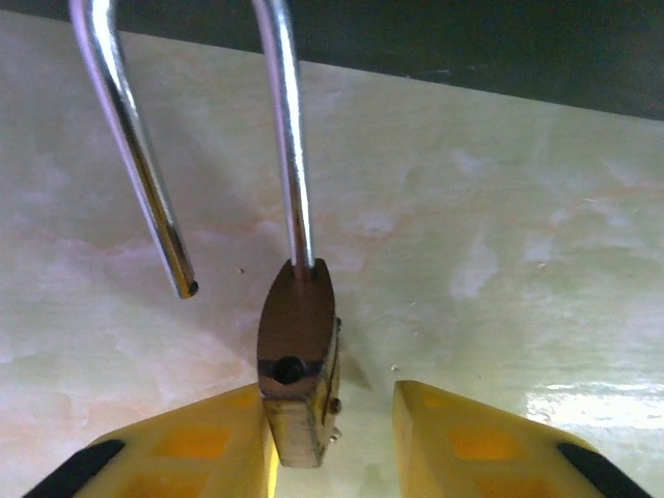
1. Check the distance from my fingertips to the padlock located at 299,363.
2.4 cm
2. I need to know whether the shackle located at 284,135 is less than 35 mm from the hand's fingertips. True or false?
false
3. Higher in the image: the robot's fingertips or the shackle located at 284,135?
the shackle located at 284,135
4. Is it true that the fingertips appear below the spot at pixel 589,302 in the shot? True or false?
true
